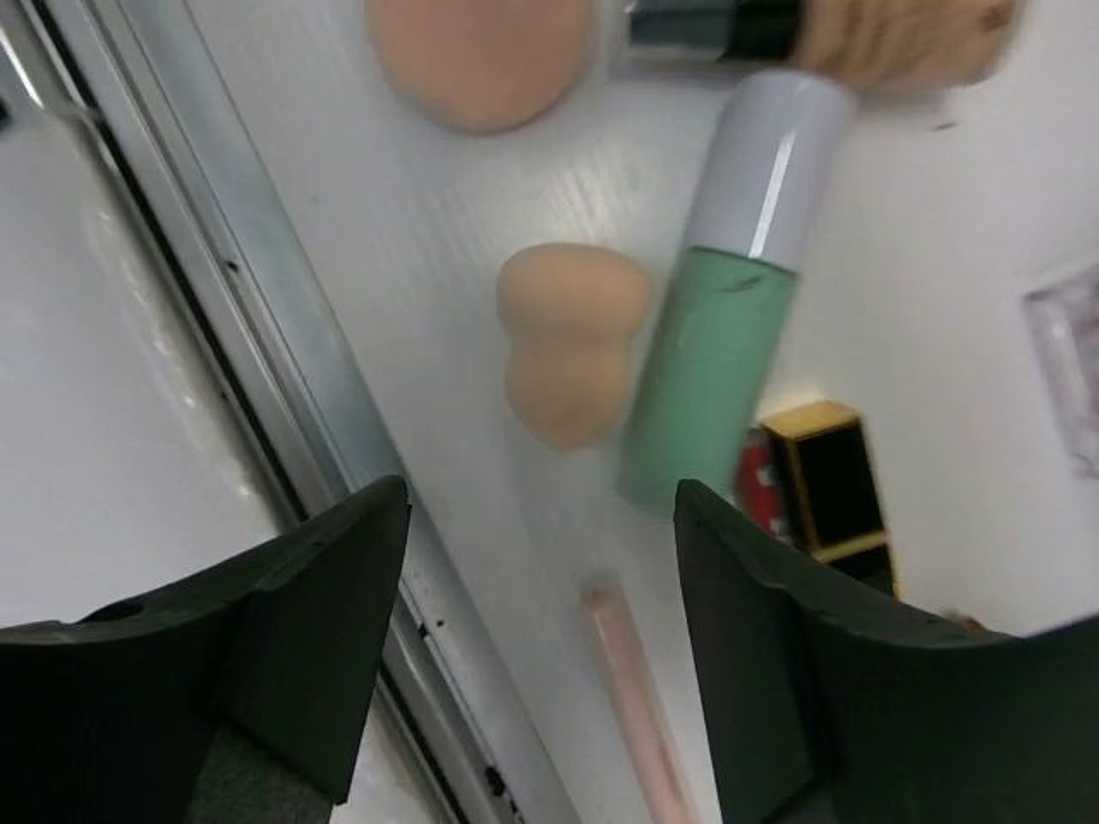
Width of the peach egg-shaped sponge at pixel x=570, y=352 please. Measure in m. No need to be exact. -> 0.03 metres
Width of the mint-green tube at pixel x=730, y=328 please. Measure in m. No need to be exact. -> 0.03 metres
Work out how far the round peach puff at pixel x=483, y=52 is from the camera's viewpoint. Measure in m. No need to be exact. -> 0.18 metres
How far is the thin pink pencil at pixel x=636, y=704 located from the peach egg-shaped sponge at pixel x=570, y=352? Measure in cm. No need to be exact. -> 12 centimetres
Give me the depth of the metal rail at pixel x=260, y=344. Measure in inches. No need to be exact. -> 8 inches
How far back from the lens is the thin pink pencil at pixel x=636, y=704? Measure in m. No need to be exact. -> 0.22 metres
